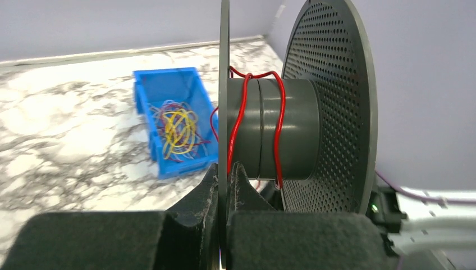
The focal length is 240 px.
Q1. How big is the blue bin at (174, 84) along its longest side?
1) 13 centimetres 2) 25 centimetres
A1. 2) 25 centimetres

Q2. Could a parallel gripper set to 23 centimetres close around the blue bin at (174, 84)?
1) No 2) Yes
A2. 2) Yes

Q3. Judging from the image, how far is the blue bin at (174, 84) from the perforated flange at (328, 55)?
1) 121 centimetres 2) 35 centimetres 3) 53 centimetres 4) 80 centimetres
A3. 3) 53 centimetres

